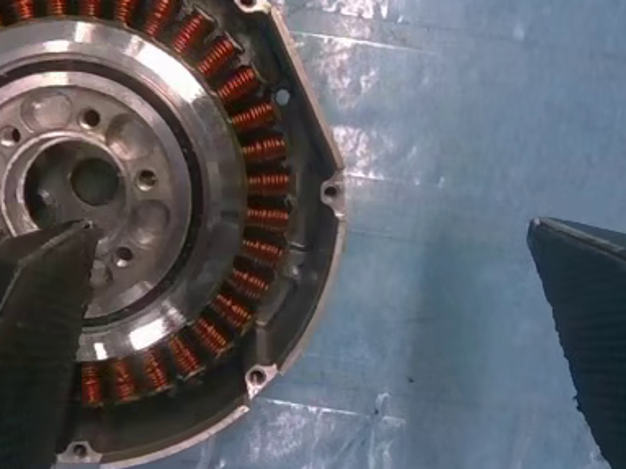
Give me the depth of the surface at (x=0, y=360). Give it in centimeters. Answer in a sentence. From where the picture was taken, the surface at (x=0, y=360) is about 6.5 centimeters away.
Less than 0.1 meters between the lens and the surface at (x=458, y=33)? No.
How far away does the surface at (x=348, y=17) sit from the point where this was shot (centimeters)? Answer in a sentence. Seen from the camera, the surface at (x=348, y=17) lies at a depth of 13.5 centimeters.
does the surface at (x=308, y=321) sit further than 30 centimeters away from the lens No.
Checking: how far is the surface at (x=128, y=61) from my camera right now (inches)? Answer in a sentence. The distance from the camera to the surface at (x=128, y=61) is 4.2 inches.
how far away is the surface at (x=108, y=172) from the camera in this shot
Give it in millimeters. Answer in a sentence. The distance from the camera to the surface at (x=108, y=172) is 113 millimeters.
